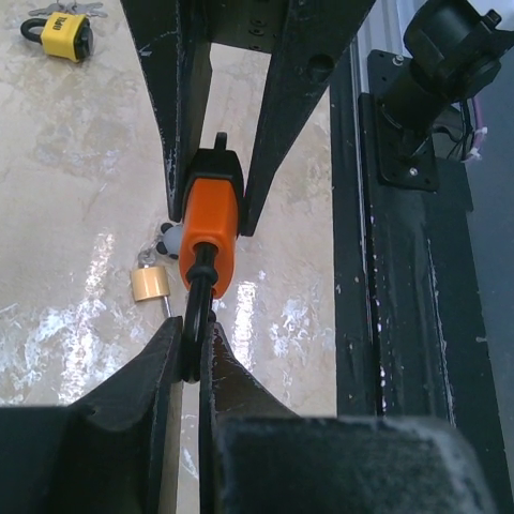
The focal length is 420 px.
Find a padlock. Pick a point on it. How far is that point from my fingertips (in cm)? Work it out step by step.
Where the fingertips would meet: pixel (193, 329), depth ≈ 14.8 cm
Padlock: pixel (65, 36), depth ≈ 40.4 cm
Forward = object depth - fingertip depth = 40.4 - 14.8 = 25.6 cm
Right of the fingertips ≈ -13.9 cm
Down from the fingertips ≈ -24.3 cm
Straight-line distance = √(forward² + right² + down²) = √(25.6² + (-13.9)² + (-24.3)²) = 37.9 cm
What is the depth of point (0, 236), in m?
0.34
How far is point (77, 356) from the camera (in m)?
0.32
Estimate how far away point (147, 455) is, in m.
0.07
